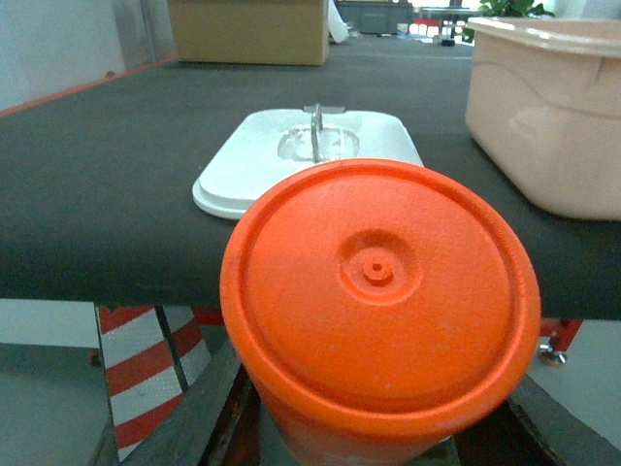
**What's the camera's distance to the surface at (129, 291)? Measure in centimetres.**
around 35.6 cm

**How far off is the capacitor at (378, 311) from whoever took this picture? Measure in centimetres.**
around 6.0 cm

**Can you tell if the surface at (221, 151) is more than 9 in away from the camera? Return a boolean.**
true

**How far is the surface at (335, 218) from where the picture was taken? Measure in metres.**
around 0.064 m

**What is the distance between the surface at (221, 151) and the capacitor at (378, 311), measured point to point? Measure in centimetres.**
around 44.0 cm

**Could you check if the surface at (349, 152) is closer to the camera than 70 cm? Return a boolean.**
true

